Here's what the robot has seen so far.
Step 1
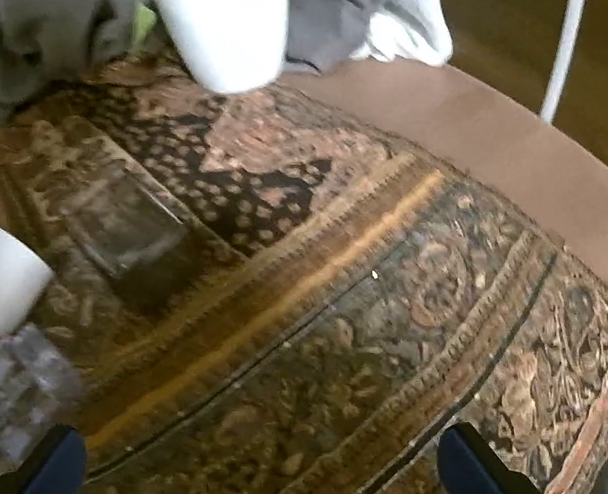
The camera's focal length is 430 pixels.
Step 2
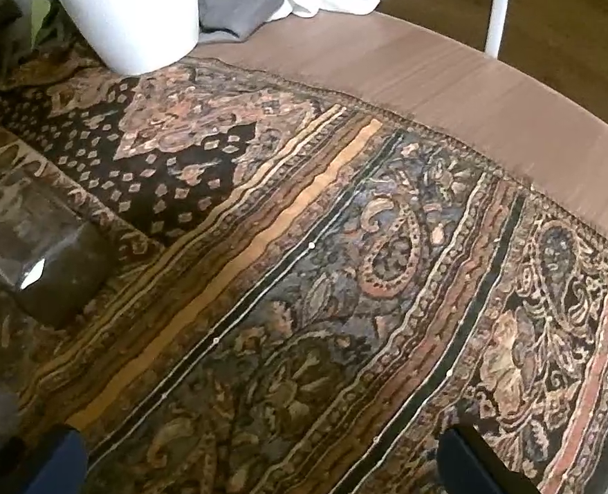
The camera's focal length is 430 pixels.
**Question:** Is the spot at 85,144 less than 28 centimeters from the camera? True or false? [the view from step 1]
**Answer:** false

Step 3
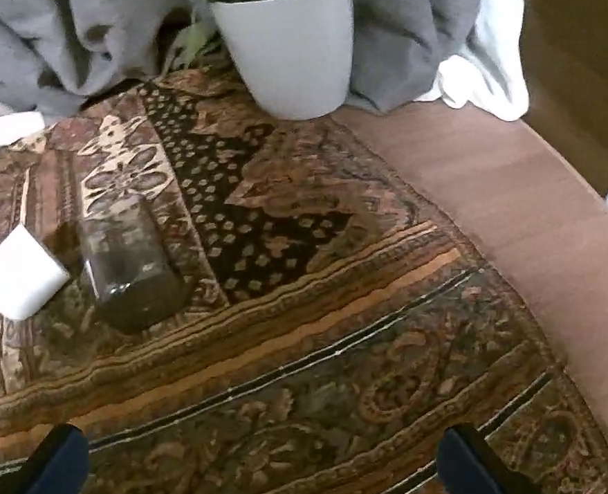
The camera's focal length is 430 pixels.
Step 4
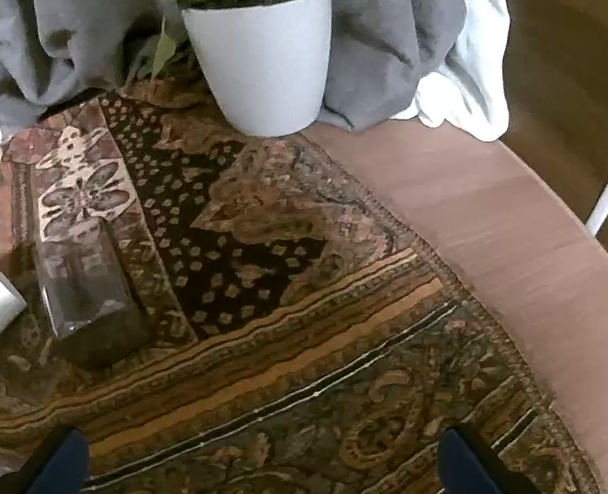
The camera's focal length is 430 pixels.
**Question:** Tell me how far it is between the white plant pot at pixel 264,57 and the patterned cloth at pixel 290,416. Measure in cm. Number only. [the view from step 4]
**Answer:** 29.2

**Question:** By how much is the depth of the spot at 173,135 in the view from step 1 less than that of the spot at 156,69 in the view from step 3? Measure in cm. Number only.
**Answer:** 9.0

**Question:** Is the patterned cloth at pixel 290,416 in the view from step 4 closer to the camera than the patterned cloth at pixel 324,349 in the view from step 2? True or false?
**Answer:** false

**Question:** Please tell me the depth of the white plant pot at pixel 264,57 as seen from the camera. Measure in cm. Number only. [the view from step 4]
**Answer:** 35.0

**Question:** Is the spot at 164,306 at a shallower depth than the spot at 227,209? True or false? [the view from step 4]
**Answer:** true

